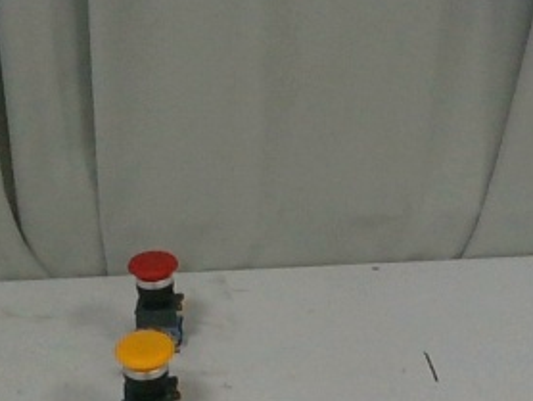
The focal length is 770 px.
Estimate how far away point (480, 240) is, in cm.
70.8
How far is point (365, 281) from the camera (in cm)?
69.3
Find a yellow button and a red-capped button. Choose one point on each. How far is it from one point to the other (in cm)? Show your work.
Yellow button: pixel (146, 352), depth ≈ 48.1 cm
Red-capped button: pixel (154, 265), depth ≈ 57.9 cm
Difference in the image plane ≈ 5.8 cm
Depth difference = 57.9 − 48.1 = 9.8 cm
Distance = √(difference in the image plane² + depth difference²) = √(5.8² + 9.8²) = 11.4 cm
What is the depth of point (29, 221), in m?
0.67
